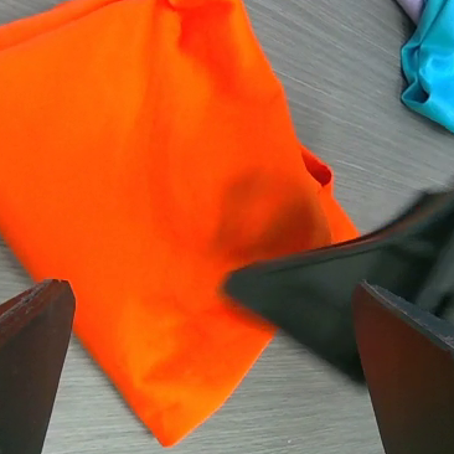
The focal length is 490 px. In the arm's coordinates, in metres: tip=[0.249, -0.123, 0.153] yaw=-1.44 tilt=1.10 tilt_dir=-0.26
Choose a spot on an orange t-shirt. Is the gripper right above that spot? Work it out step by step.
Orange t-shirt: pixel (115, 130)
Going straight down, the gripper lands at: (55, 283)
Offset right in the picture: about 0.020 m
Offset up in the picture: about 0.080 m
Picture right, in the arm's axes = (cos(yaw), sin(yaw)) = (cos(-1.44), sin(-1.44)) = (0.130, -0.991)
Picture up, in the arm's axes = (-sin(yaw), cos(yaw)) = (0.991, 0.130)
Move = offset right * picture right + offset up * picture up = 0.020 * (0.130, -0.991) + 0.080 * (0.991, 0.130) = (0.082, -0.009) m
New position = tip + move = (0.249, -0.123) + (0.082, -0.009) = (0.331, -0.132) m
Distance to move = sqrt(0.082^2 + (-0.009)^2) = 0.082 m
Lined up (within 0.02 m)? 0.082 >= 0.02, so no
